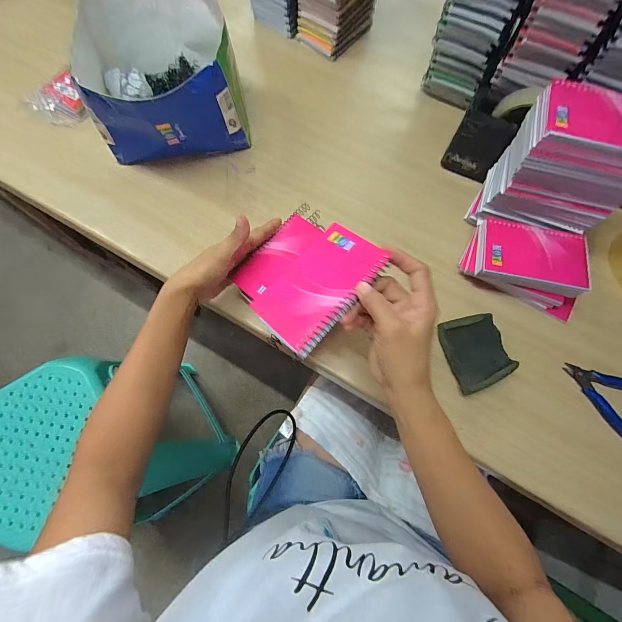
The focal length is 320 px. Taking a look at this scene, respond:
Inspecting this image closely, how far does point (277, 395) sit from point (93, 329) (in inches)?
34.28

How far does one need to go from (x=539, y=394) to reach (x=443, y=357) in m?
0.13

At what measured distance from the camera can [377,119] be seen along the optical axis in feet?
1.88

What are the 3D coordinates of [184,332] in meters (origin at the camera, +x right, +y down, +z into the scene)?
(-0.146, 0.025, 0.365)

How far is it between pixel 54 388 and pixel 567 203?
948mm

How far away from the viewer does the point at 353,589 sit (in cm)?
21.4

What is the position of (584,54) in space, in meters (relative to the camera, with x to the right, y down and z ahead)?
(0.370, -0.346, 0.427)

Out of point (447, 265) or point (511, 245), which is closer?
point (511, 245)

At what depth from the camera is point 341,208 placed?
0.52 metres

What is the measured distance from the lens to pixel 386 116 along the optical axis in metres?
0.57

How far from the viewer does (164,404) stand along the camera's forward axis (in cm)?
35.3

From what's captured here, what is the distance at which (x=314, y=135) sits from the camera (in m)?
0.55

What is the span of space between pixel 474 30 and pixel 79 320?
1.62 m

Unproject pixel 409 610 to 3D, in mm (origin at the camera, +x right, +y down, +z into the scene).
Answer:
(62, 188, 199)

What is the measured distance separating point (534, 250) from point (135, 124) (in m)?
0.57

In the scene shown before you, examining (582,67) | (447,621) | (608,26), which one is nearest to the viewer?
(447,621)

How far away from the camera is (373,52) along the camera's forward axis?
2.155 ft

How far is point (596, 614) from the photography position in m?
0.75

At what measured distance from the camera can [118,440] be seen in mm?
312

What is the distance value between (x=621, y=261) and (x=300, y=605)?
60.2 centimetres

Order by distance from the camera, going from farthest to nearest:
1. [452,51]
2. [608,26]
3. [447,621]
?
[452,51]
[608,26]
[447,621]
